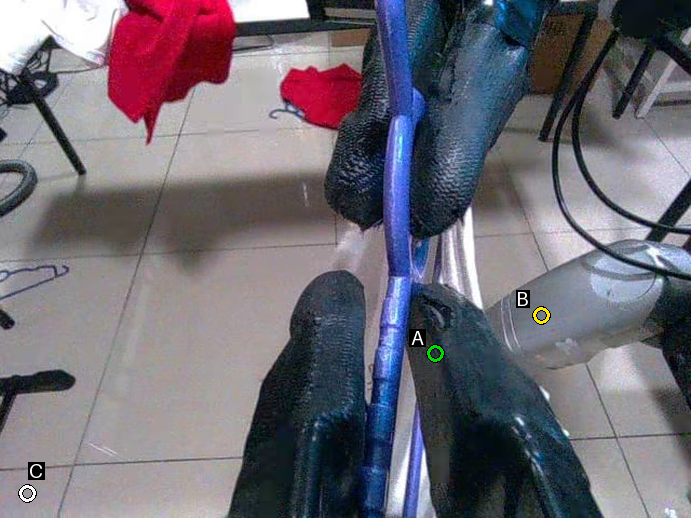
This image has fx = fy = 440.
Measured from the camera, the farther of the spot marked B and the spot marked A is the spot marked B.
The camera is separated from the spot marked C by 33.6 inches.
